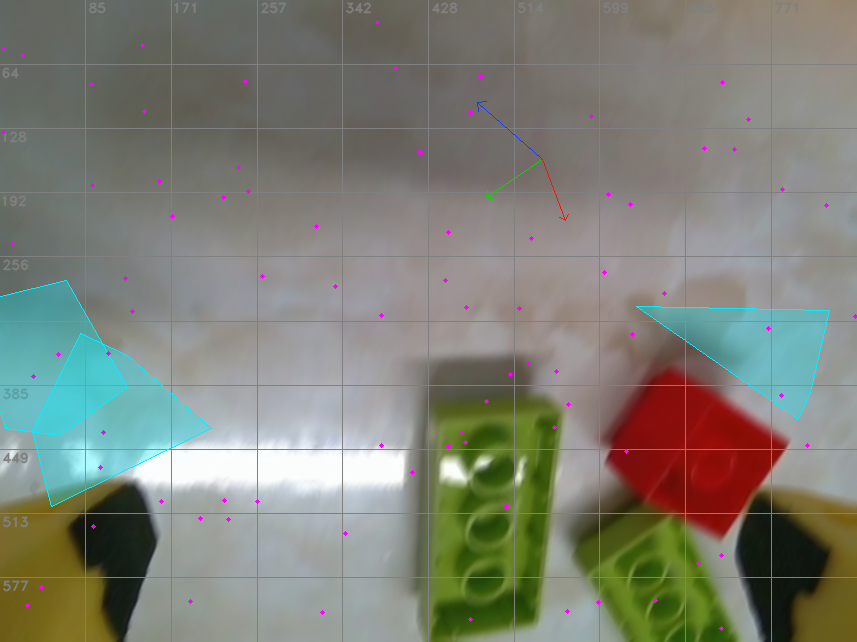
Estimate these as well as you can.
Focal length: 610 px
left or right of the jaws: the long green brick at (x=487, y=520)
right
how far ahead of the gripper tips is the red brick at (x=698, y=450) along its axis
~2 inches
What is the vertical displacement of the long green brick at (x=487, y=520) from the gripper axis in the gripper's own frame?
down by 2 inches
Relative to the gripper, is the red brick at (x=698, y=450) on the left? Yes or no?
no
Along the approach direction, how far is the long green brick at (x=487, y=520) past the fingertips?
~2 inches
